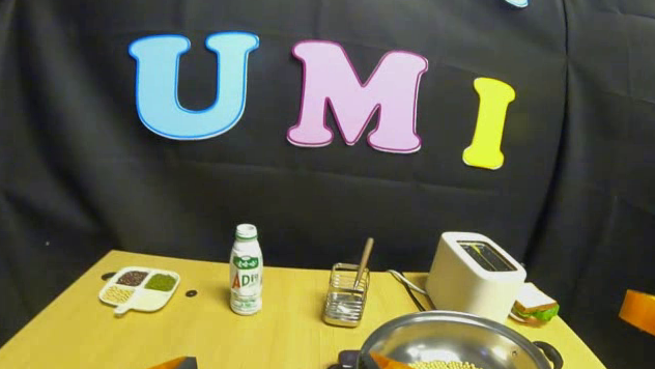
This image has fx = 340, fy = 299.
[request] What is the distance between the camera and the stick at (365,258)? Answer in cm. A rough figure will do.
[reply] around 66 centimetres
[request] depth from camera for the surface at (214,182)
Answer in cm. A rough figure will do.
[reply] around 79 centimetres
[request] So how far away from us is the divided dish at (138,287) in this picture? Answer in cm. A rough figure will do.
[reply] around 60 centimetres
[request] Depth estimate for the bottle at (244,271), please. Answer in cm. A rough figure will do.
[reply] around 57 centimetres
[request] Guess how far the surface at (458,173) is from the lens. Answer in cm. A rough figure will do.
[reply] around 87 centimetres
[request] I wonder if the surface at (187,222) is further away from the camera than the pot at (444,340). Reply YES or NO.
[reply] YES
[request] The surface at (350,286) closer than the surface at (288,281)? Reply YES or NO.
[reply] YES
